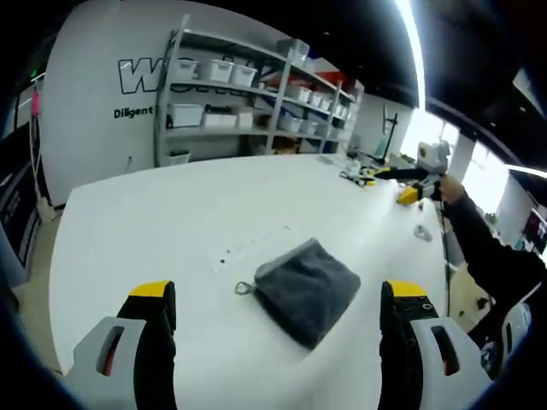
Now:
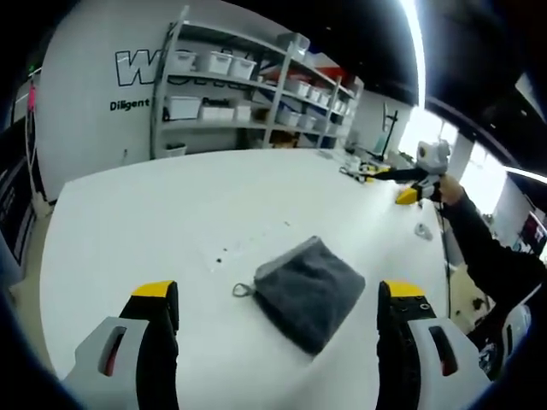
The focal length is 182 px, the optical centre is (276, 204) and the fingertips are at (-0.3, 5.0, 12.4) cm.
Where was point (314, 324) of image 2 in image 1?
[309, 319]
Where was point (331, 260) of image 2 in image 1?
[327, 260]
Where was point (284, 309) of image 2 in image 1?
[281, 304]
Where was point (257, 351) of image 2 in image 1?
[256, 344]
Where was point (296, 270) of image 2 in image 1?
[294, 269]
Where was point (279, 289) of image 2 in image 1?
[277, 286]
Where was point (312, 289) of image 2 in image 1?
[307, 287]
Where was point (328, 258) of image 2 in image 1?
[324, 258]
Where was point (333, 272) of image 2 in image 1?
[328, 271]
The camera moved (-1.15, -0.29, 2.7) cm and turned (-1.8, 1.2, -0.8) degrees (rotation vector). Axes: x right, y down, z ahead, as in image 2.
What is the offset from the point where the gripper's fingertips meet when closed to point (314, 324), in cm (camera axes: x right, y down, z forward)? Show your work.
Match in image 1: (309, 319)
Lens distortion: too large to triangulate
Estimated depth ≈ 22.0 cm
Right of the camera ≈ 5.5 cm
Down from the camera ≈ 17.6 cm
From the fingertips = (right, down, depth) − fingertips = (5.5, 17.6, 22.0) − (-0.3, 5.0, 12.4) = (5.8, 12.6, 9.6) cm
Would closing now pinch that exact spot? no
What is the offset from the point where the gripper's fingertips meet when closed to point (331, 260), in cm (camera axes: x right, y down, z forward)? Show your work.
Match in image 1: (327, 260)
Lens distortion: small
Corrected for the turn = (327, 260) rotated by (1.8, -1.2, 0.8) degrees = (322, 254)
Parallax in x = 322 − 331 = -9 px, too small to triangulate
Estimated depth ≈ 34.7 cm
Right of the camera ≈ 11.1 cm
Down from the camera ≈ 11.4 cm
From the fingertips = (right, down, depth) − fingertips = (11.1, 11.4, 34.7) − (-0.3, 5.0, 12.4) = (11.4, 6.4, 22.3) cm
Would closing now pinch that exact spot? no
